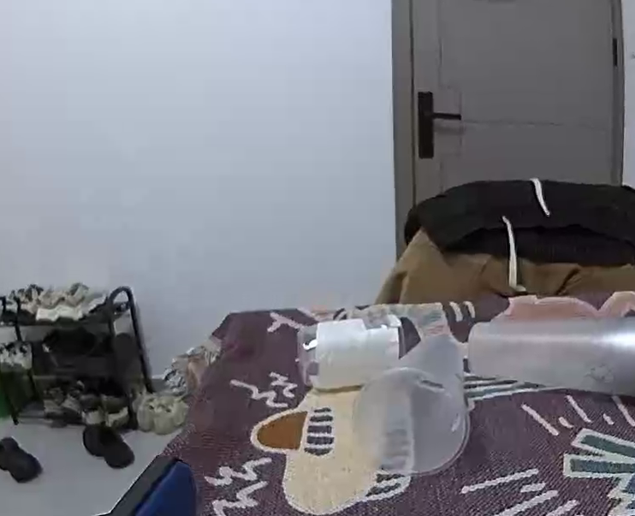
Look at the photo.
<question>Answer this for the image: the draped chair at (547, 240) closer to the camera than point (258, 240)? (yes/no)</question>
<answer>yes</answer>
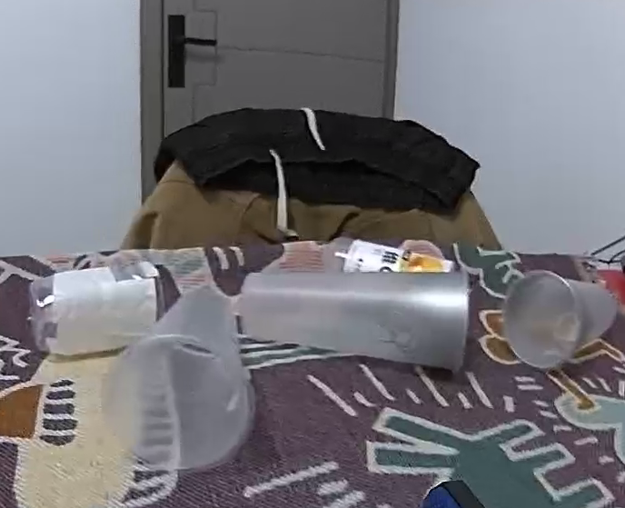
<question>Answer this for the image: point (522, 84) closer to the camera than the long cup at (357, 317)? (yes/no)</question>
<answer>no</answer>
